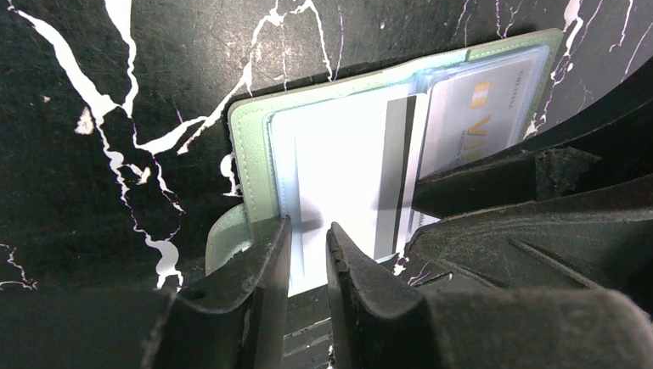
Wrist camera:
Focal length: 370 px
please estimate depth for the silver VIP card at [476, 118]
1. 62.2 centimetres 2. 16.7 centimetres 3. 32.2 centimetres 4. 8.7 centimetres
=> 2
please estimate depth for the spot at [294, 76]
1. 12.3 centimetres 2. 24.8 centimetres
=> 1
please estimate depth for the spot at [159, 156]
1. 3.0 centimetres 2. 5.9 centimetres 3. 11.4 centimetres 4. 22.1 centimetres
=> 3
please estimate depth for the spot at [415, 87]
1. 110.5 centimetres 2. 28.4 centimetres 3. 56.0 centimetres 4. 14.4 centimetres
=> 4
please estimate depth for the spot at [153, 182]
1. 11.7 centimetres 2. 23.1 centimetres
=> 1
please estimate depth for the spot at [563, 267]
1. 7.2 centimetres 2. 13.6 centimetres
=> 2
